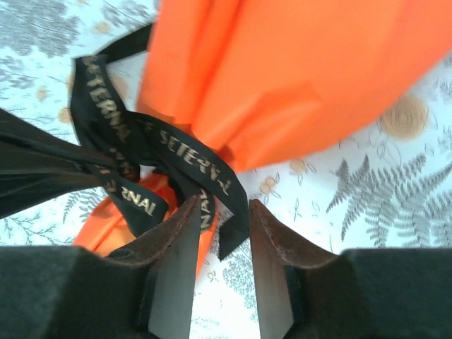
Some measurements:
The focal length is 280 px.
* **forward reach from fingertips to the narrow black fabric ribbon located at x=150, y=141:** 0.077 m
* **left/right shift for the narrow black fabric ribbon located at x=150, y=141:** 0.060 m left
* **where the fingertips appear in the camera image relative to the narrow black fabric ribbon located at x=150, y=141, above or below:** below
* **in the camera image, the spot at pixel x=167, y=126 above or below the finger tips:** above
